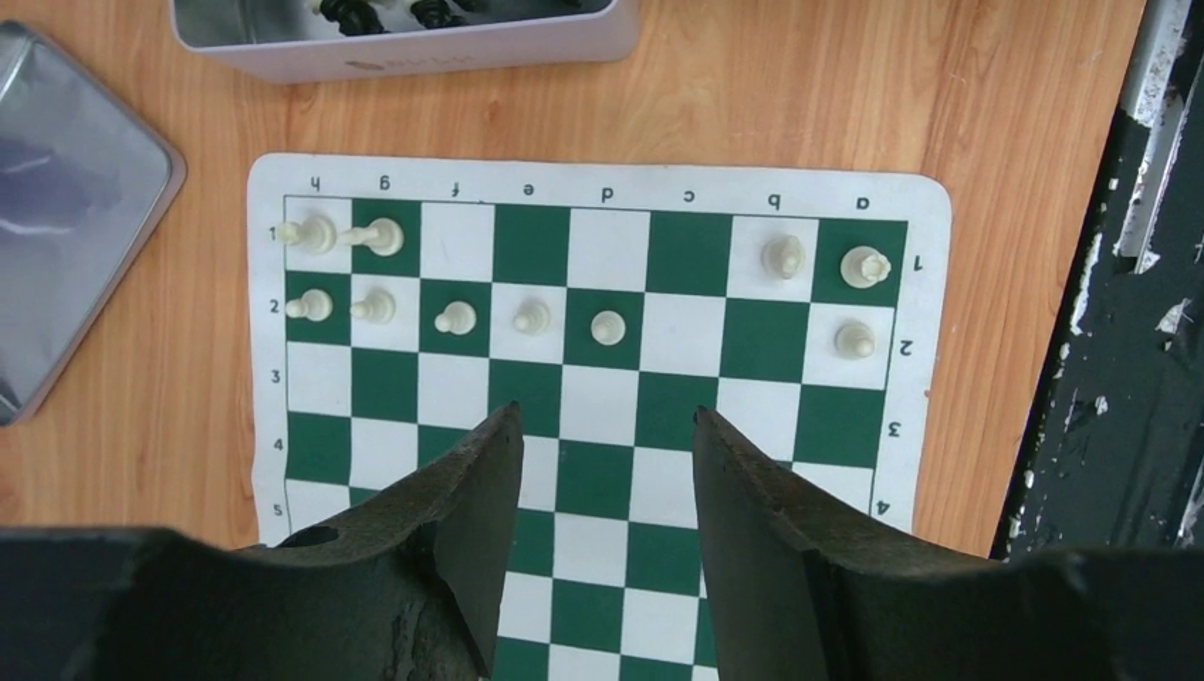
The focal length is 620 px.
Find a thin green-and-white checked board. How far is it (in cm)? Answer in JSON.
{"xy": [633, 240], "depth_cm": 28.3}
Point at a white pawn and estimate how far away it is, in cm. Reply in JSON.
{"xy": [311, 308], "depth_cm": 30.8}
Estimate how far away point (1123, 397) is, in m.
0.261
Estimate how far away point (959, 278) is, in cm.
26.4
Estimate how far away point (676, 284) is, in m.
0.283
